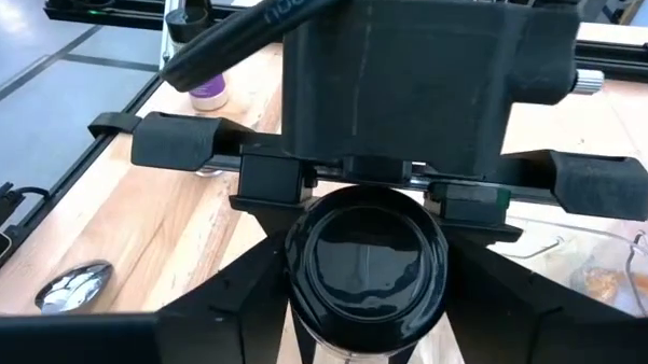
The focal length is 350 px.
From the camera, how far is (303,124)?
7.7 centimetres

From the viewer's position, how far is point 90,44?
220.3 centimetres

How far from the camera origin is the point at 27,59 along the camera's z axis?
2065mm

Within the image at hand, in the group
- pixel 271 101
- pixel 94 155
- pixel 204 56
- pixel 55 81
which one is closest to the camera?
pixel 204 56

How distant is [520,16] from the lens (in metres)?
0.07

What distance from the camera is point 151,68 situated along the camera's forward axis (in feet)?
6.65

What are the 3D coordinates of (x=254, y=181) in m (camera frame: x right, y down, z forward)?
(-0.026, 0.000, 0.129)

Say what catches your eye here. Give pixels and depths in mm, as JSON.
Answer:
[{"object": "black lid", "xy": [366, 262], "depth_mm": 87}]

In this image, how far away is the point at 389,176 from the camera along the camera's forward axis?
0.13 m

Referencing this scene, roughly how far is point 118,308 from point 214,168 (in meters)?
0.22

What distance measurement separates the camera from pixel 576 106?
1.507ft

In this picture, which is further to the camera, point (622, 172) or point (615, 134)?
point (615, 134)

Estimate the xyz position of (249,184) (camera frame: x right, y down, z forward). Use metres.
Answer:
(-0.028, 0.001, 0.129)

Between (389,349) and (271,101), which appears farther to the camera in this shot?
(271,101)

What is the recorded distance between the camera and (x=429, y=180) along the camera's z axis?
5.25 inches

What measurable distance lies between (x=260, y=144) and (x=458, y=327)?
9.6 centimetres

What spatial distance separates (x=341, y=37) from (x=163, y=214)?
1.057ft

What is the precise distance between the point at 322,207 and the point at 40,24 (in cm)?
315.5
